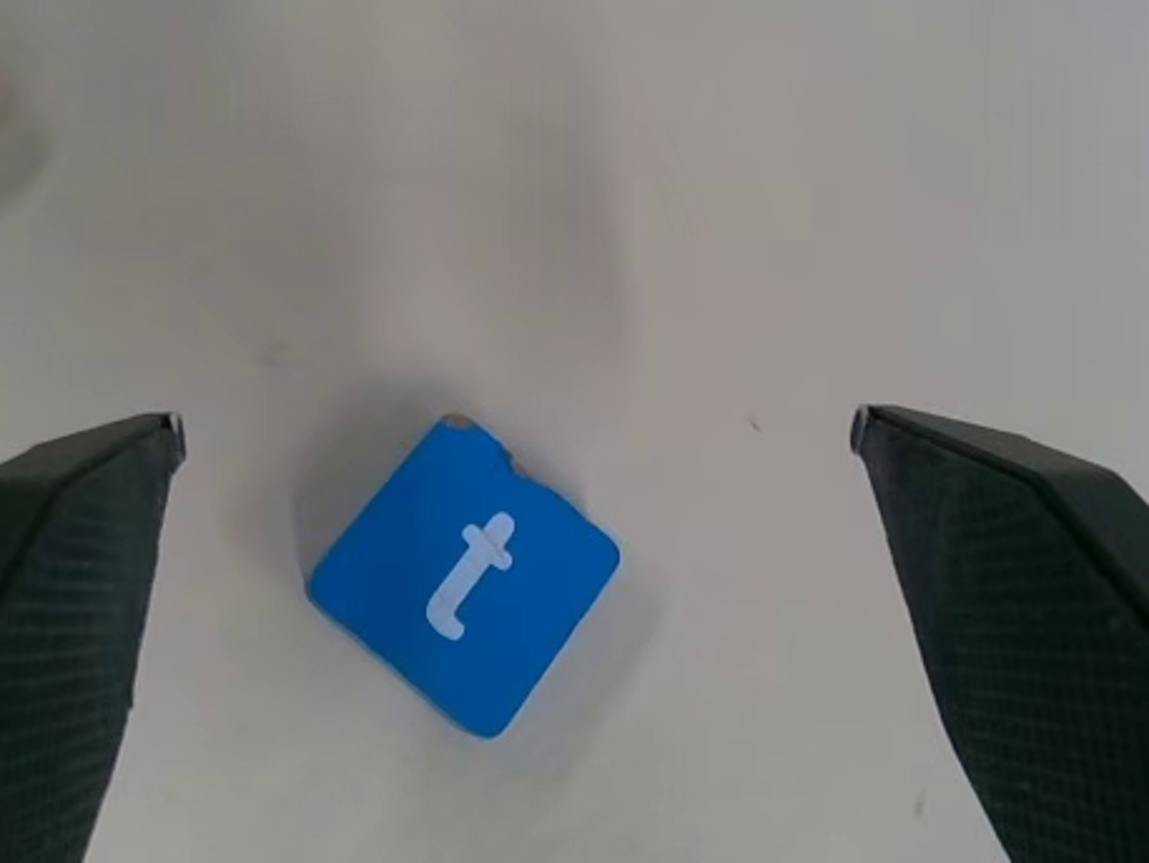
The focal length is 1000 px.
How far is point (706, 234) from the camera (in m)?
0.170
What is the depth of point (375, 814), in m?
0.132
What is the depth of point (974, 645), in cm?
8.1
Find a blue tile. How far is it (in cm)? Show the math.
Location: (470, 573)
Opposite edges: (377, 497), (559, 651)
Size in the image = sqrt((559 - 377)^2 + (651 - 497)^2) = 238 px
Actual size: about 3.2 cm
Distance from the camera = focal length * actual size / size in the image = 1000 * 3.2 / 238 = 13.4 cm
